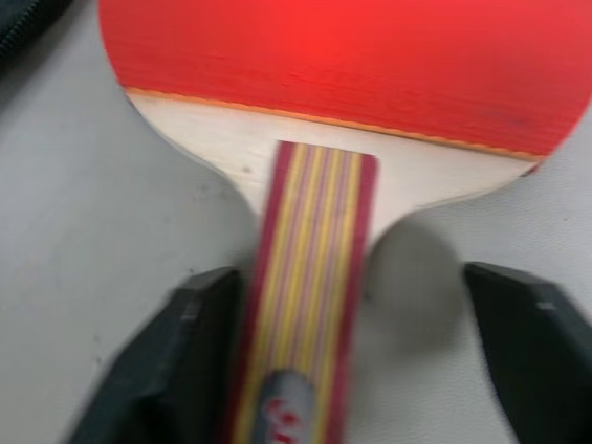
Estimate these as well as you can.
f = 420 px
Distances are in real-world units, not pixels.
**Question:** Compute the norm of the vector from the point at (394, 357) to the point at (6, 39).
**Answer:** 14.0 centimetres

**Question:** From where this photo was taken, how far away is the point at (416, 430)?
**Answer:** 9.5 centimetres

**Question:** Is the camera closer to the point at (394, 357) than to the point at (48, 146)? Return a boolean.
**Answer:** true

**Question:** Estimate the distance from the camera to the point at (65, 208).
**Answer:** 11.5 centimetres

